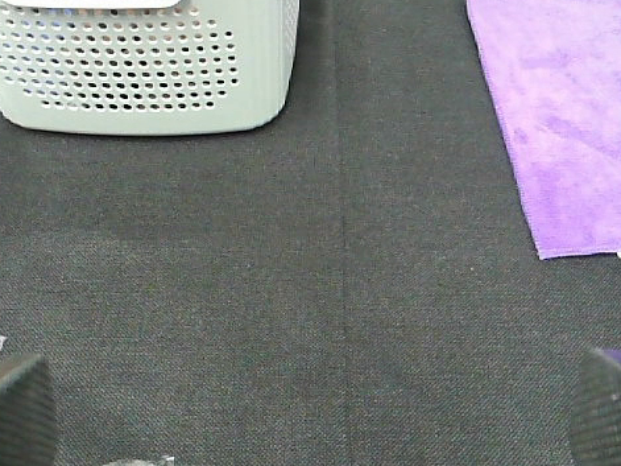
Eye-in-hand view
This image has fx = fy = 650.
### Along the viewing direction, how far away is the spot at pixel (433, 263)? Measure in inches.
17 inches.

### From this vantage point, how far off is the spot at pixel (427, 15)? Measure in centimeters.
62 centimeters.

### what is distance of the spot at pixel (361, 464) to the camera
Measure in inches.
14 inches.

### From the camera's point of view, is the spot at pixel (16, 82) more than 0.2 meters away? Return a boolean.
True

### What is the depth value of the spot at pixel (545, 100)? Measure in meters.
0.54 meters.

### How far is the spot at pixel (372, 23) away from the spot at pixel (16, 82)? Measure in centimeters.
32 centimeters.

